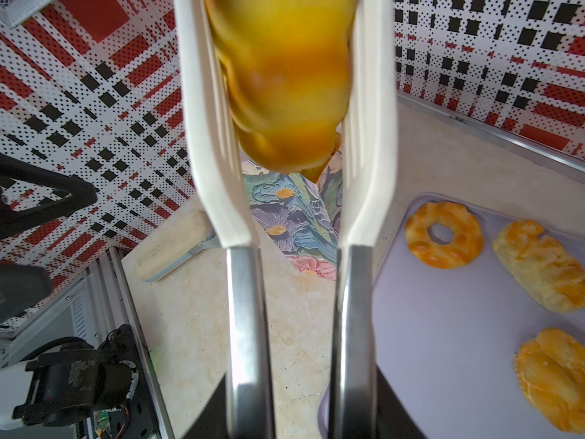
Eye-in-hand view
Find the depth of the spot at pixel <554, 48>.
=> Looks like 33.4 centimetres.
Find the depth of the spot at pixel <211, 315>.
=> Looks like 46.1 centimetres.
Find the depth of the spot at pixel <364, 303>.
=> Looks like 6.3 centimetres.
